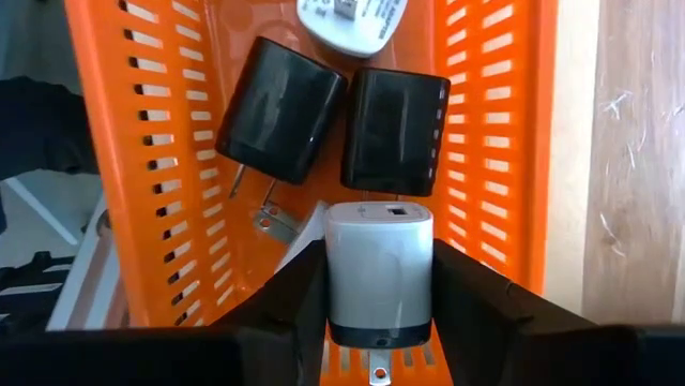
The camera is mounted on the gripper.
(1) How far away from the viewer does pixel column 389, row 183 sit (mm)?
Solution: 115 millimetres
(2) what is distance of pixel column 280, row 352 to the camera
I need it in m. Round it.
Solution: 0.05 metres
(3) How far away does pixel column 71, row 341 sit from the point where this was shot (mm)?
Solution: 35 millimetres
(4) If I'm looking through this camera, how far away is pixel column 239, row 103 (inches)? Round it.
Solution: 4 inches
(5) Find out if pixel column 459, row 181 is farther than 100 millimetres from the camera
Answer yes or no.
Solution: Yes
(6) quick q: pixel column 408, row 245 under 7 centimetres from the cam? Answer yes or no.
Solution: No
